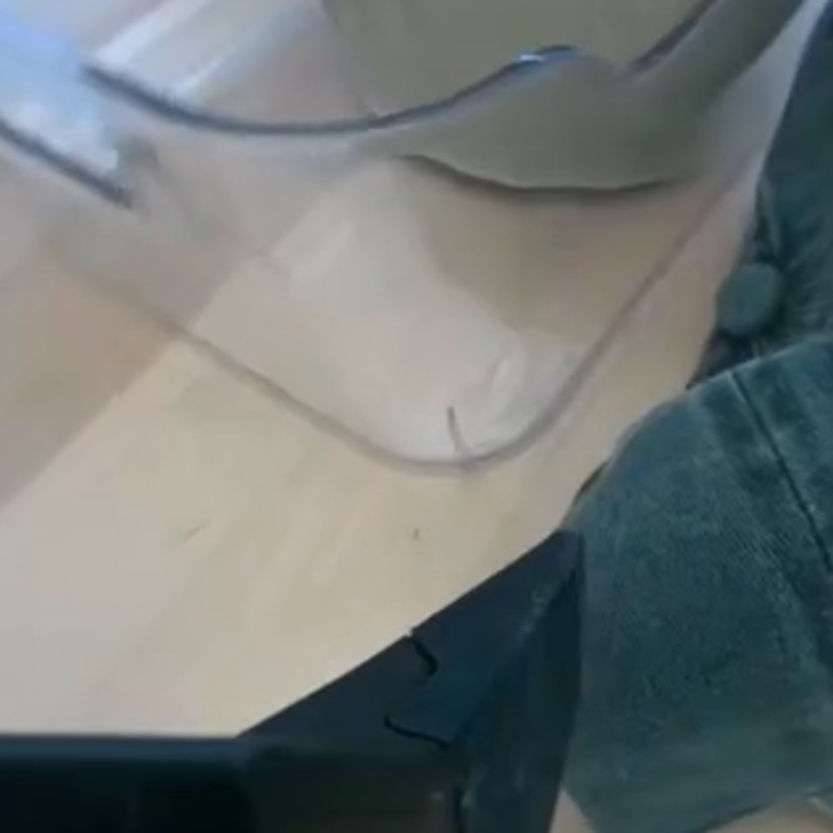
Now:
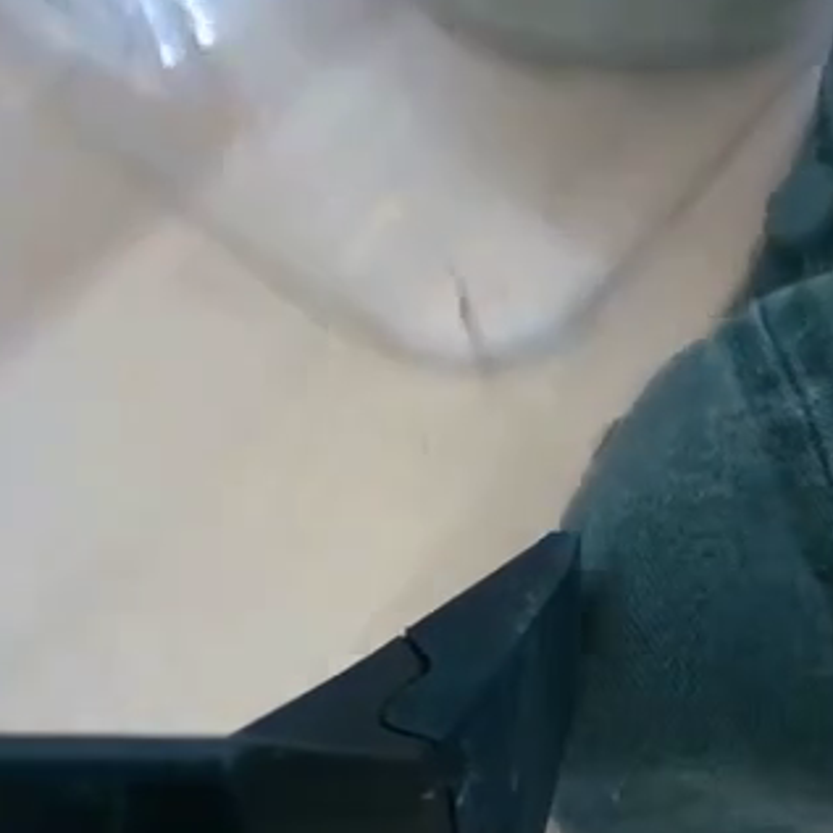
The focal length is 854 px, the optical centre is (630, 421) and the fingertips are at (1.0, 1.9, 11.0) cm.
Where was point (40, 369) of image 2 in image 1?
[68, 486]
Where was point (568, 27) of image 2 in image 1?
[528, 162]
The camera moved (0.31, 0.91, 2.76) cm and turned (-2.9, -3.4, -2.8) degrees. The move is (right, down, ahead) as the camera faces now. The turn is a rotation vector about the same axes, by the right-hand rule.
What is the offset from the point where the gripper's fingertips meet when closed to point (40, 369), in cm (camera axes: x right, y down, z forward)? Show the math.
In image 1: (68, 486)
Lens distortion: small
Without the rotation = (68, 486) rotated by (2.9, 3.4, 2.8) degrees = (138, 416)
Disparity in x = 138 - 40 = 98 px
Pixels from centre = 138 - 630 = -492 px
Depth = (focal length * move right - pixels from centre * move ahead) / disparity = (854 * 0.31 - (-492) * 2.76) / 98 = (264.74 - (-1357.92)) / 98 = 1622.66 / 98 = 16.6 cm
Right of the camera: about -11.7 cm
Down from the camera: about -1.0 cm
Offset = (right, down, depth) - fingertips = (-11.7, -1.0, 16.6) - (1.0, 1.9, 11.0) = (-12.7, -2.9, 5.6) cm
Would closing now pinch that exact spot? no
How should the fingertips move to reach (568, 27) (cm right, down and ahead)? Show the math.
In image 1: (528, 162)
Lens distortion: small
Without the rotation = (528, 162) rotated by (2.9, 3.4, 2.8) degrees = (592, 112)
Disparity in y = 112 - 27 = 85 px
Pixels from centre = 112 - 421 = -309 px
Depth = (focal length * move down - pixels from centre * move ahead) / disparity = (854 * 0.91 - (-309) * 2.76) / 85 = (777.14 - (-852.84)) / 85 = 1629.98 / 85 = 19.2 cm
Right of the camera = (x - centre x) * depth / focal length = (568 - 630) * 19.2 / 854 = -1.4 cm
Down from the camera = (y - centre y) * depth / focal length = (27 - 421) * 19.2 / 854 = -8.9 cm
Offset = (right, down, depth) - fingertips = (-1.4, -8.9, 19.2) - (1.0, 1.9, 11.0) = (-2.4, -10.8, 8.2) cm
Would closing now pinch that exact spot? no
